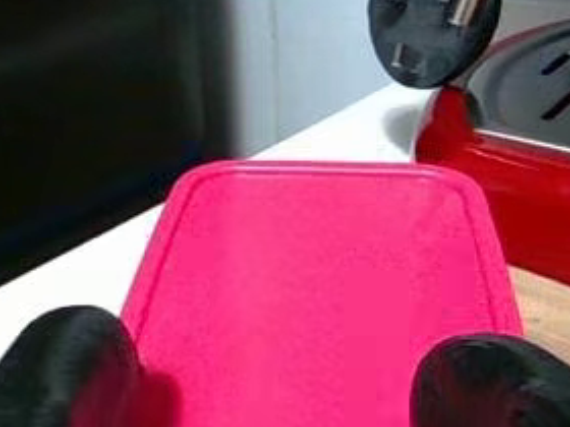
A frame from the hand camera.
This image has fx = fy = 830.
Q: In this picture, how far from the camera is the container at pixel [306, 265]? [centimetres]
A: 15.0 cm.
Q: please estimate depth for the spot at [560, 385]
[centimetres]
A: 8.1 cm.
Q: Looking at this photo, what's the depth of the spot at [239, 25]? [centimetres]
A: 60.7 cm.
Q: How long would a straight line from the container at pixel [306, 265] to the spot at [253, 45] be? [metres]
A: 0.479 m.
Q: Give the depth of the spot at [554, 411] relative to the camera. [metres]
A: 0.076 m.
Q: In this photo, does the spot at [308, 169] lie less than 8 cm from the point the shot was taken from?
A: Nope.
